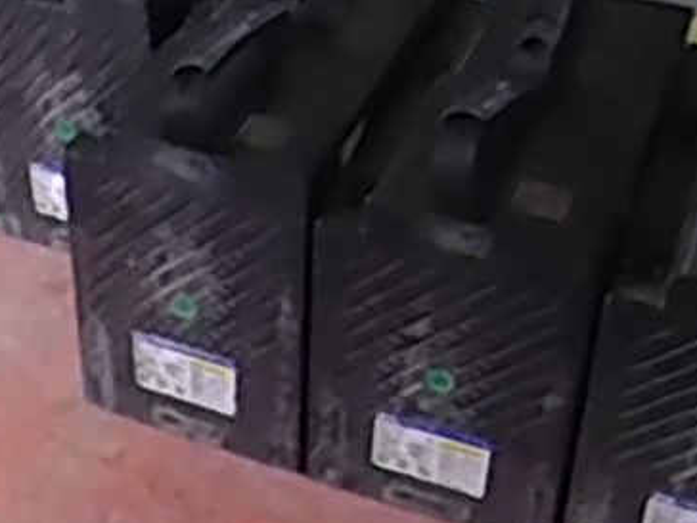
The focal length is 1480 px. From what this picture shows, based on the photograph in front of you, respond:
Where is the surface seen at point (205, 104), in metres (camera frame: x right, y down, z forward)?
(-0.088, -0.097, 0.905)

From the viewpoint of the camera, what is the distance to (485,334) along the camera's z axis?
903mm

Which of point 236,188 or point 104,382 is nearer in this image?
point 236,188

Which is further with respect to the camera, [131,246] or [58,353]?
[58,353]

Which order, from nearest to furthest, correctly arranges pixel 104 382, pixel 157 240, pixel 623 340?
1. pixel 623 340
2. pixel 157 240
3. pixel 104 382

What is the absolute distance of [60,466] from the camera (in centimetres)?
104.3

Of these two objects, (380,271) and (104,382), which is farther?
(104,382)

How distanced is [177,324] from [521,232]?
0.854 ft

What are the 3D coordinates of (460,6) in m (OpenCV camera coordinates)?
(0.083, -0.188, 1.092)

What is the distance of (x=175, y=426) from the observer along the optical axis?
1.063m

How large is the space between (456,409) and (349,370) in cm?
7.4

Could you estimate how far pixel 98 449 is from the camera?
3.459 feet

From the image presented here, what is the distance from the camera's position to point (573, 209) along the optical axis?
0.890 meters

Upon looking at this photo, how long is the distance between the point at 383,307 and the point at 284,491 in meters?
0.186

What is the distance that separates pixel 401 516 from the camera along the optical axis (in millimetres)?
1020

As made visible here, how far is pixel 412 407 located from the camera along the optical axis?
38.03 inches

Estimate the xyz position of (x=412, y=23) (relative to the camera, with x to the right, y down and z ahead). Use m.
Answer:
(0.047, -0.173, 1.076)

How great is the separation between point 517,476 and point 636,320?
0.538 ft

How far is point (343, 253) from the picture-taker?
90.6cm

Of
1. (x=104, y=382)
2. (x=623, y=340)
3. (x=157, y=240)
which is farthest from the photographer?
(x=104, y=382)

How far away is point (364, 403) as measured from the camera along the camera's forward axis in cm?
98.1

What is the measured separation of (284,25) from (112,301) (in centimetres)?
22.2

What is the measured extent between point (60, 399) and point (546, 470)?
366mm
